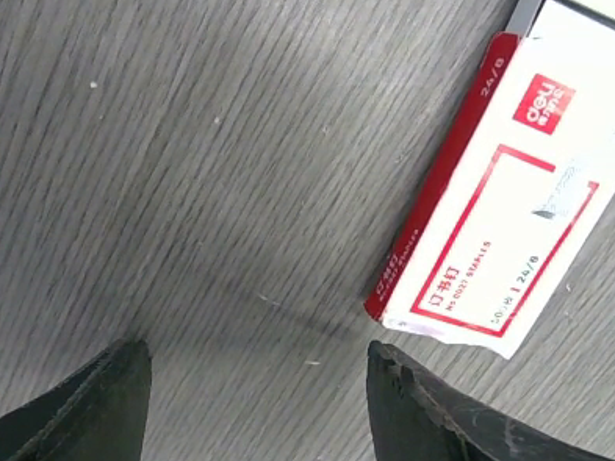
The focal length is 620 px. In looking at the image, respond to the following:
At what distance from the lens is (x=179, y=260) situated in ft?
0.462

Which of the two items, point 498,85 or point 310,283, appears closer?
point 498,85

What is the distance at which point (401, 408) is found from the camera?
0.365 feet

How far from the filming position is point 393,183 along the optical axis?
0.471ft

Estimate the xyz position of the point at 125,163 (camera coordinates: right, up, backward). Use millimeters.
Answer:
(-39, 14, -130)

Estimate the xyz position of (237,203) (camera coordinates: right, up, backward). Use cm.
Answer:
(-1.6, 0.6, -13.8)

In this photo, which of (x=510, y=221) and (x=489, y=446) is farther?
(x=510, y=221)

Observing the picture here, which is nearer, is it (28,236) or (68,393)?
(68,393)

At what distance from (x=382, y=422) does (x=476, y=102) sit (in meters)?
0.071

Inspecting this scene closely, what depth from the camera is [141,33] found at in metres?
0.122

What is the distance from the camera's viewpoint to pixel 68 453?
0.084 m

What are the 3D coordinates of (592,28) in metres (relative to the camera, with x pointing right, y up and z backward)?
(0.057, 0.040, -0.129)

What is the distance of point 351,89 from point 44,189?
6.9 cm

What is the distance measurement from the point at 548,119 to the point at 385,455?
0.254 feet

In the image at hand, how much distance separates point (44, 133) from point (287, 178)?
5.2 centimetres

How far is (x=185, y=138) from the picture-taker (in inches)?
5.15

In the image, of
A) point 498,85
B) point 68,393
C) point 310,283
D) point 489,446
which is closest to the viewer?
point 489,446

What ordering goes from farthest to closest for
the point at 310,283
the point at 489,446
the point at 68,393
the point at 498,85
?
1. the point at 310,283
2. the point at 498,85
3. the point at 68,393
4. the point at 489,446

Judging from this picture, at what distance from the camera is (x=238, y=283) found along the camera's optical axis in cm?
14.6

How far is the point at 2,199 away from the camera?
12.8 cm

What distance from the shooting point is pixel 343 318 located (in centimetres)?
15.5

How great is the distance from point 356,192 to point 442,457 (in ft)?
0.229

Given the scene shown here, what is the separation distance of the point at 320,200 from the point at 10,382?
88 millimetres
